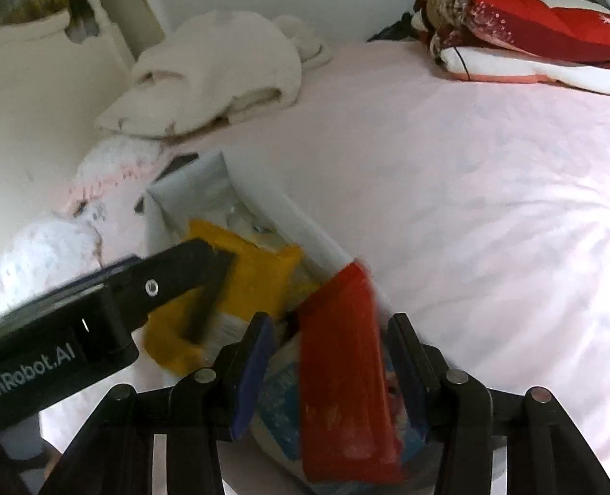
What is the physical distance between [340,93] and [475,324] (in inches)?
20.27

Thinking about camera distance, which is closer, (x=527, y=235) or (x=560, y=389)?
(x=560, y=389)

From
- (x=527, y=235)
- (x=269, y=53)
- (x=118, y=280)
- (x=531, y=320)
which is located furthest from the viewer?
(x=269, y=53)

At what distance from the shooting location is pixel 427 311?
0.213 m

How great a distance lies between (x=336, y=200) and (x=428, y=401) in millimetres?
281

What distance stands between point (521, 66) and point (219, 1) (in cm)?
100.5

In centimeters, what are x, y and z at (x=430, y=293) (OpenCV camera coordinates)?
(10.0, 3.7, 22.1)

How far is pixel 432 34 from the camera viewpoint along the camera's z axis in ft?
1.738

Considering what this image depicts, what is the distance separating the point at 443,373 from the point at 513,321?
162mm

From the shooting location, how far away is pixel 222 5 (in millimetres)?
783

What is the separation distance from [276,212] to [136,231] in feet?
1.221

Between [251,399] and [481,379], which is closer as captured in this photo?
[251,399]

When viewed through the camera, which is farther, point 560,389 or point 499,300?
point 499,300

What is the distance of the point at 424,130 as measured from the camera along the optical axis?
36.9cm

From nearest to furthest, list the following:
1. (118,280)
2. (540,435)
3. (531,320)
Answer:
(540,435), (118,280), (531,320)

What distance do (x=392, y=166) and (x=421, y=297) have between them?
0.181 m

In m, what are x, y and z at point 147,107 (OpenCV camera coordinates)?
(-0.404, -0.347, 0.609)

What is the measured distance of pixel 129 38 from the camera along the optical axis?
852mm

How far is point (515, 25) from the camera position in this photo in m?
0.281

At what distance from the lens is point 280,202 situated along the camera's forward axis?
0.207 meters

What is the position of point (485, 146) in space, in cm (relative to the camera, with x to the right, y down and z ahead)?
(22.7, -13.0, 30.9)

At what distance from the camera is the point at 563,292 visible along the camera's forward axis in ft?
0.557

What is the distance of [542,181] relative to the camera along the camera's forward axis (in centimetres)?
24.3
